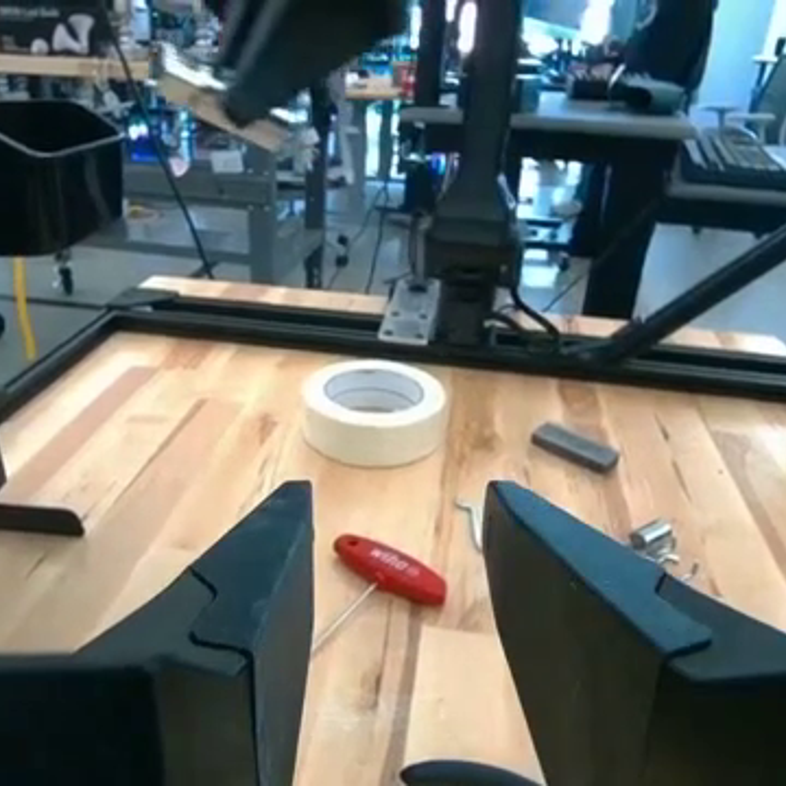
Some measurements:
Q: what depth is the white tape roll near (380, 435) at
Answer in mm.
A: The depth is 533 millimetres.
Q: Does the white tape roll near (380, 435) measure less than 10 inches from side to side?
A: Yes
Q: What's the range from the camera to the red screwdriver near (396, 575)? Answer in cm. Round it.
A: Approximately 42 centimetres.
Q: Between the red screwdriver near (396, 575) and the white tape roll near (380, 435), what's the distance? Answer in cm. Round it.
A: My estimate is 14 centimetres.
